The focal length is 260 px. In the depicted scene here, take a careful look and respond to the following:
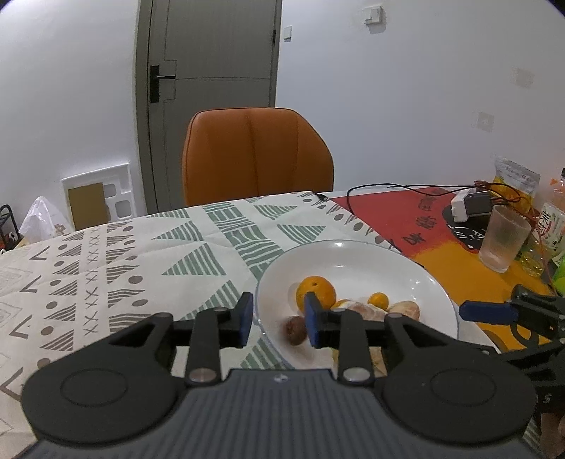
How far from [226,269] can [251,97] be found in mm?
1536

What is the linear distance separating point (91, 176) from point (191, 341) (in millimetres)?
1654

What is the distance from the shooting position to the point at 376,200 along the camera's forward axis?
0.57m

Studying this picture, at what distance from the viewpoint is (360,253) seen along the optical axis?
1.049 feet

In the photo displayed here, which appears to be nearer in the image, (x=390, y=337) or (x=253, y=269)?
(x=390, y=337)

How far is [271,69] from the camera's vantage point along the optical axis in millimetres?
1486

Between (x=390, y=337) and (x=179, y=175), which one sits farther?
(x=179, y=175)

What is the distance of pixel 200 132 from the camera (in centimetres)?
62.6

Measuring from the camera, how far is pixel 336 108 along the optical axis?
1.14 metres

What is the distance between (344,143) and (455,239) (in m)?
0.84

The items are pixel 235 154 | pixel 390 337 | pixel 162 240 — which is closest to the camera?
pixel 390 337

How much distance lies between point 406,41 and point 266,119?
62.0cm

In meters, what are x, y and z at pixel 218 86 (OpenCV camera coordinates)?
(-0.382, -0.916, 1.397)

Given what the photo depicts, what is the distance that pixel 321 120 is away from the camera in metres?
1.27

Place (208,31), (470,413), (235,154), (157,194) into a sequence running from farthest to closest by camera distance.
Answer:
(157,194), (208,31), (235,154), (470,413)

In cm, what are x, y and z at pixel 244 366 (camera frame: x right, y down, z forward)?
(-3.2, 11.6, 21.1)

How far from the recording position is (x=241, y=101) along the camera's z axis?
151.5 cm

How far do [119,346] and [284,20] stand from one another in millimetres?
1871

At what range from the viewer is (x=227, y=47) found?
1292 millimetres

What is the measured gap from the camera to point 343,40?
37.31 inches

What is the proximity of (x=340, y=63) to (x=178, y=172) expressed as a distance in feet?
3.75

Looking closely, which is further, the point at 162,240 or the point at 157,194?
the point at 157,194

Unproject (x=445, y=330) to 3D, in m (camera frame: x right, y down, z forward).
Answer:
(0.163, 0.094, 0.211)
